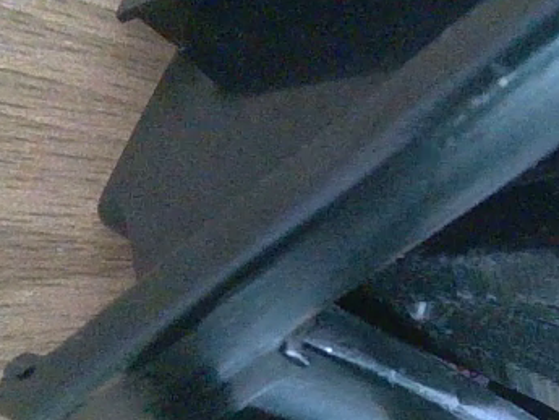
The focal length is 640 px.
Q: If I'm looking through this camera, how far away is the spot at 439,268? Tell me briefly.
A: Approximately 7.0 cm.
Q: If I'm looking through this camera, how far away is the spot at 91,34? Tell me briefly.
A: Approximately 9.3 cm.
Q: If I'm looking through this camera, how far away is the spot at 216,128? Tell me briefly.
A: Approximately 7.8 cm.
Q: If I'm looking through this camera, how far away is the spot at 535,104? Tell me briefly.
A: Approximately 4.6 cm.
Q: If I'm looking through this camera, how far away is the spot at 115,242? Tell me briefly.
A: Approximately 9.5 cm.
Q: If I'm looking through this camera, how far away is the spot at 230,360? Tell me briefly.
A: Approximately 6.5 cm.
